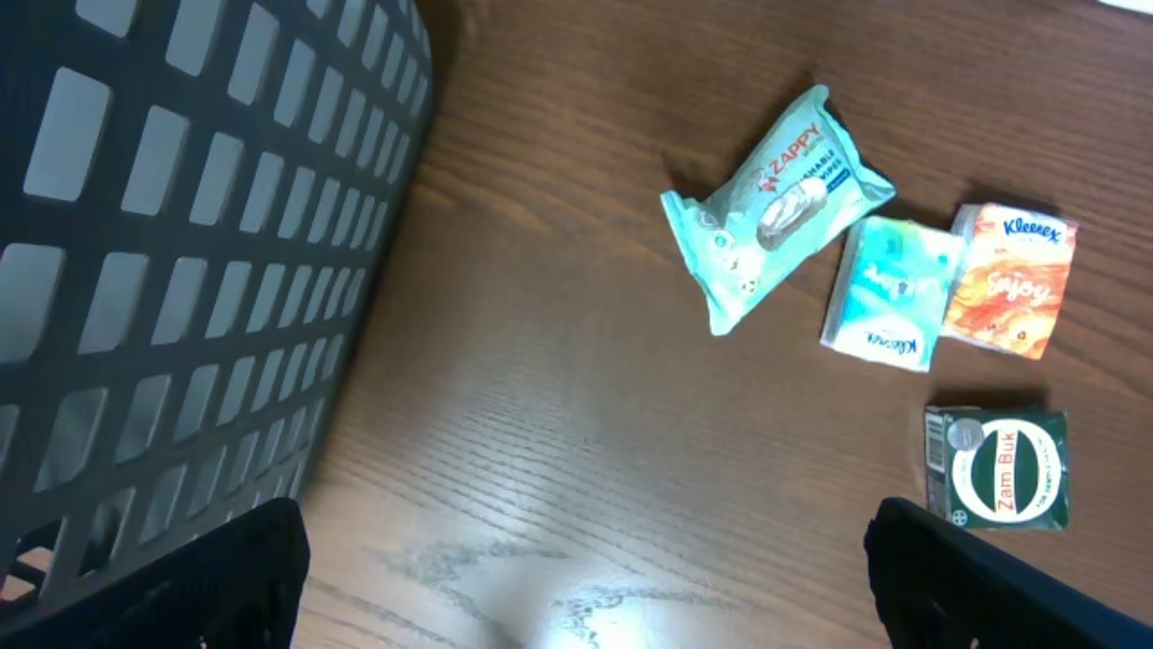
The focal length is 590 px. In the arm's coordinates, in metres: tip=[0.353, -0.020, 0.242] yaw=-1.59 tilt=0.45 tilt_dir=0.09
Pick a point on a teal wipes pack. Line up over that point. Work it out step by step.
Teal wipes pack: at (802, 190)
Going straight down, the gripper lands at: (599, 379)
Gap right in the picture: about 0.102 m
Gap up in the picture: about 0.102 m
Picture right, in the arm's axes = (cos(yaw), sin(yaw)) = (cos(-1.59), sin(-1.59)) = (-0.019, -1.000)
Picture up, in the arm's axes = (-sin(yaw), cos(yaw)) = (1.000, -0.019)
Move = gap right * picture right + gap up * picture up = 0.102 * (-0.019, -1.000) + 0.102 * (1.000, -0.019) = (0.100, -0.104) m
Goal = tip + move = (0.353, -0.020) + (0.100, -0.104) = (0.453, -0.124) m
Length of the move = sqrt(0.100^2 + (-0.104)^2) = 0.144 m
Lined up before the move (within 0.02 m)? 0.144 >= 0.02, so no
